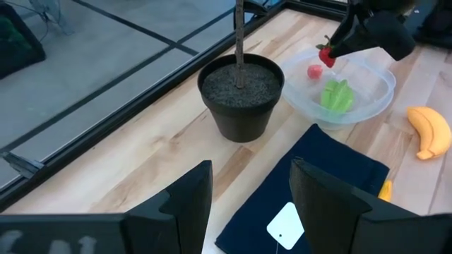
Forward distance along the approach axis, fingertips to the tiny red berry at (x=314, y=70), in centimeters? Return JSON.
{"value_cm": 35.5}
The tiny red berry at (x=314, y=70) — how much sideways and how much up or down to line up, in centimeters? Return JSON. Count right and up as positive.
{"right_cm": 15.5, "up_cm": 1.2}
